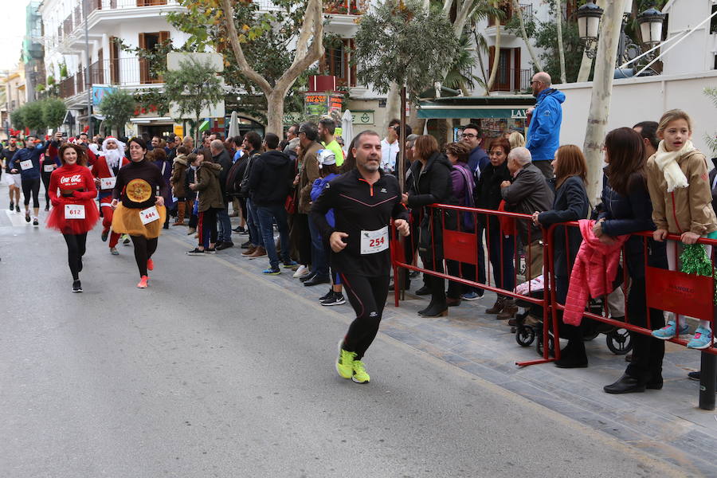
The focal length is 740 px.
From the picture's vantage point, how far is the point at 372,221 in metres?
5.77

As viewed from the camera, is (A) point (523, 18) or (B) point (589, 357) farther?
(A) point (523, 18)

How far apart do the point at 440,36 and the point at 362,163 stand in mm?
4445

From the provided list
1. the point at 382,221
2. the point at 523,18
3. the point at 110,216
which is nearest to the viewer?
the point at 382,221

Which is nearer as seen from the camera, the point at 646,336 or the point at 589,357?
the point at 646,336

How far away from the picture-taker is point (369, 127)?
3397 cm

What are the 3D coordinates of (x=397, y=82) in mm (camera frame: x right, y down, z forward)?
(515, -2042, 9656)

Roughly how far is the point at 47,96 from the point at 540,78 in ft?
180

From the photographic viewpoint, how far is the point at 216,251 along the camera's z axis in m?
13.1

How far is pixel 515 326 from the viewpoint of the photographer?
23.3 ft

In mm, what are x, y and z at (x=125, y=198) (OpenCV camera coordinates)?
(-3080, -532, 9781)

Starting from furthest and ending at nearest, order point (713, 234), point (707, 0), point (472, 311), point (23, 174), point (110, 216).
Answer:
point (707, 0), point (23, 174), point (110, 216), point (472, 311), point (713, 234)

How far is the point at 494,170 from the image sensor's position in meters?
8.19

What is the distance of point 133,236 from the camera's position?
31.9 feet

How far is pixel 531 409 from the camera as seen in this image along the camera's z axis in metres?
5.24

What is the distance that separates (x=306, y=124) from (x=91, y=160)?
20.6 feet

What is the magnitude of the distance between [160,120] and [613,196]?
33356mm

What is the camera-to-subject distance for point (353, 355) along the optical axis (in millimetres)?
5855

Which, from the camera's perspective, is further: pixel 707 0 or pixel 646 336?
pixel 707 0

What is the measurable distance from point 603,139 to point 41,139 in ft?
50.5

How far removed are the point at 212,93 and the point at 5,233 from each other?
6620mm

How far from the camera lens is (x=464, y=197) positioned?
324 inches

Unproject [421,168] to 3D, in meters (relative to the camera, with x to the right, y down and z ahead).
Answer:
(0.69, -0.78, 8.22)
